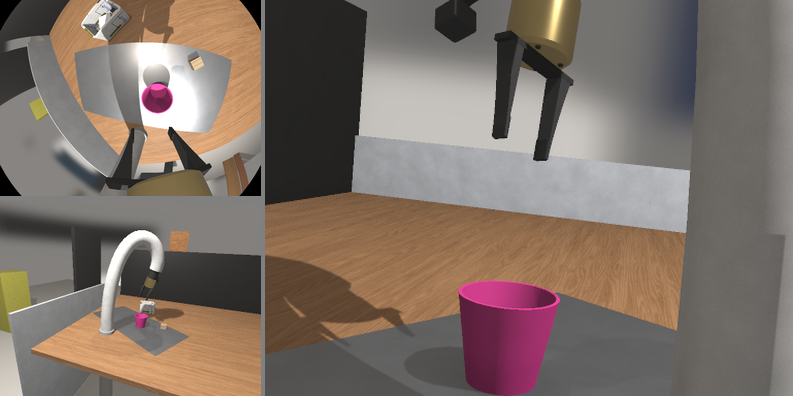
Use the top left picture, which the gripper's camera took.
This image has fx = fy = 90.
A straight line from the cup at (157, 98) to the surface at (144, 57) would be 14 centimetres long.
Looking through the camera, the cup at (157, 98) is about 31 centimetres away.
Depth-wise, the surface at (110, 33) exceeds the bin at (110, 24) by 5 centimetres.
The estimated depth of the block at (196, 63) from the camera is 20 centimetres.
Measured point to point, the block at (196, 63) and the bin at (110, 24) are 27 centimetres apart.
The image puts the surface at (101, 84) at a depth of 37 centimetres.
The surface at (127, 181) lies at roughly 5 centimetres from the camera.
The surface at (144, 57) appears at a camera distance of 27 centimetres.
